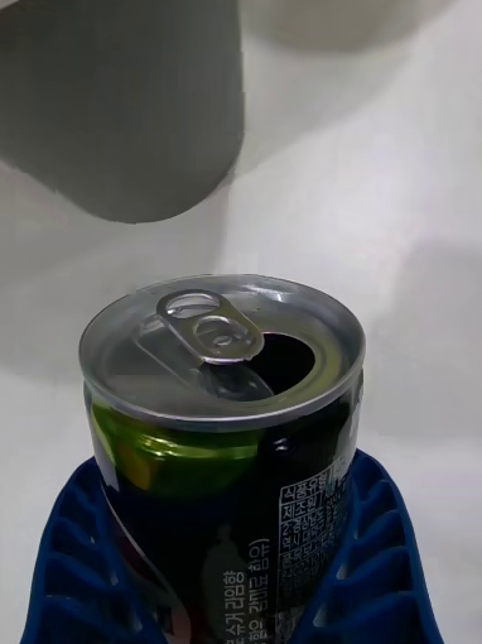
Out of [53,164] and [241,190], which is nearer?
[53,164]

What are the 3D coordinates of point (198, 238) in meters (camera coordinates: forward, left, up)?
(0.354, 0.030, 0.061)

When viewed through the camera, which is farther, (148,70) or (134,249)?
(134,249)

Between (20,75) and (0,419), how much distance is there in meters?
0.258

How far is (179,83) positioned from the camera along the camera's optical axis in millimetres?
225

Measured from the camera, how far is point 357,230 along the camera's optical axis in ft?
1.112

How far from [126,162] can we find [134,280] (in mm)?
112

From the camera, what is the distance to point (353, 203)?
34.2 cm

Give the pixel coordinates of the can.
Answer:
(229, 421)

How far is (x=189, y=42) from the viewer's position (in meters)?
0.207

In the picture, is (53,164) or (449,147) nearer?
(53,164)

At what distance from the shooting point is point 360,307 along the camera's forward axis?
33.1 cm

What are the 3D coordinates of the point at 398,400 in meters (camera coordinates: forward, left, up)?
(0.318, -0.100, -0.050)

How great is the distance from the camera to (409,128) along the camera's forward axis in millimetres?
345

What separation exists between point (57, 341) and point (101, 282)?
53mm

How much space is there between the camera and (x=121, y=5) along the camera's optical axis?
16.0 cm

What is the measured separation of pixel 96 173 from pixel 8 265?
149 millimetres

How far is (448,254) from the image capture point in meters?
0.328
